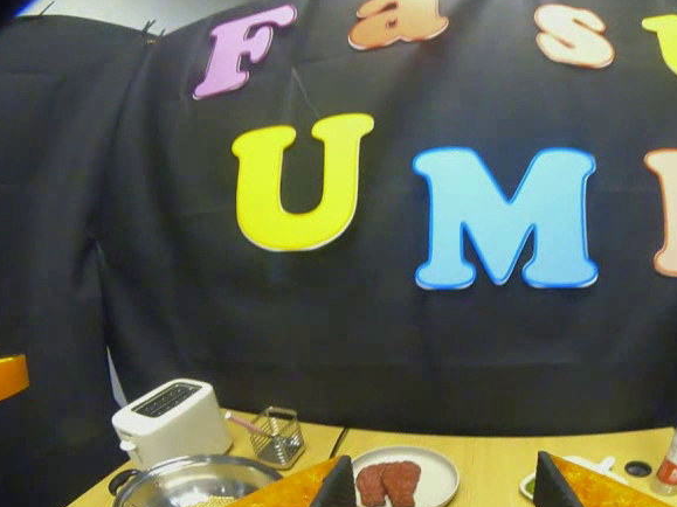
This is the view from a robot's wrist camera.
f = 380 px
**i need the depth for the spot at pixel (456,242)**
Approximately 68.6 cm

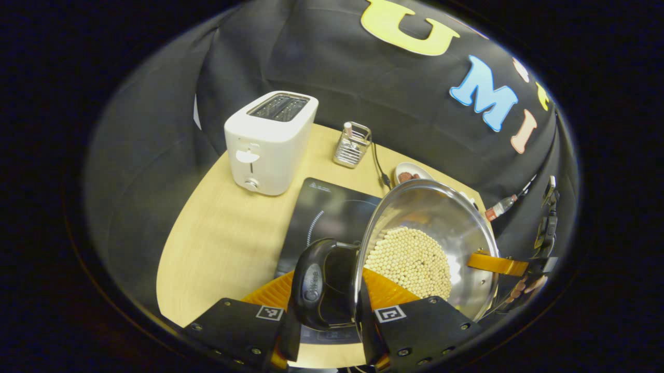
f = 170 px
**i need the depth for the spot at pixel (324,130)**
Approximately 57.4 cm

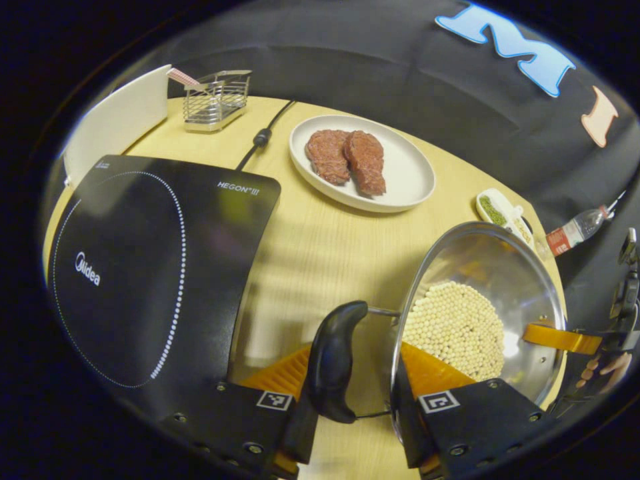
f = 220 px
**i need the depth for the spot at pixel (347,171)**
Approximately 26.3 cm

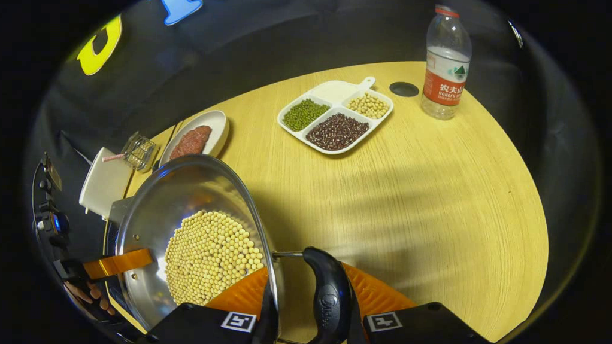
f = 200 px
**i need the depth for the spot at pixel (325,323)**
Approximately 6.4 cm

